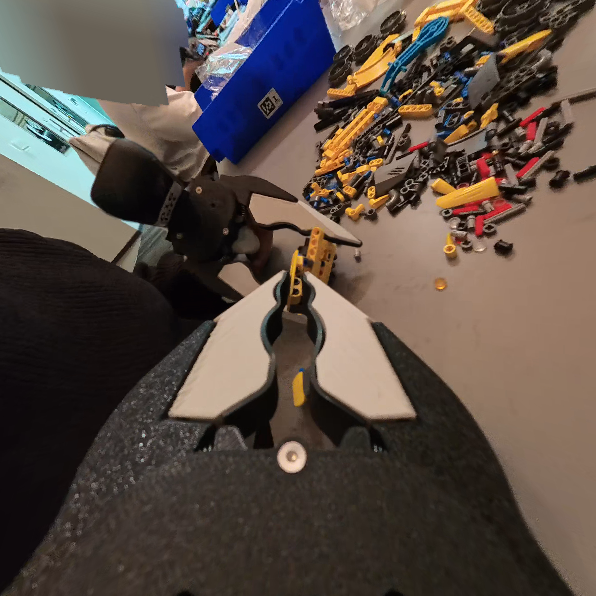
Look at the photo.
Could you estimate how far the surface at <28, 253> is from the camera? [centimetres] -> 24.8
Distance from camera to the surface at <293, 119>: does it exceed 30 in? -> Nope
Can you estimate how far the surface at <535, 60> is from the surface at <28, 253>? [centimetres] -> 48.8
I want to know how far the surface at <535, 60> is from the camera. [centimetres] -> 20.6
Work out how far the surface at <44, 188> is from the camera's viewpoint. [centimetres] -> 288.4
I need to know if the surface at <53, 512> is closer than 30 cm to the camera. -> Yep
